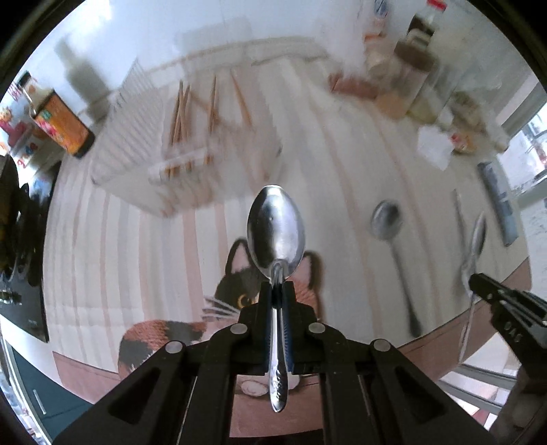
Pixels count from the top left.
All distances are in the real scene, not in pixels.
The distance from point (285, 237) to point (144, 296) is 8.2 inches.
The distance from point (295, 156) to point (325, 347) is 9.5 inches.
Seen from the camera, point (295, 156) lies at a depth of 10.3 inches.
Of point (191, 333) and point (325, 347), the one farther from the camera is point (191, 333).
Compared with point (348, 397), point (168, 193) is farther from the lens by 8.3 inches.
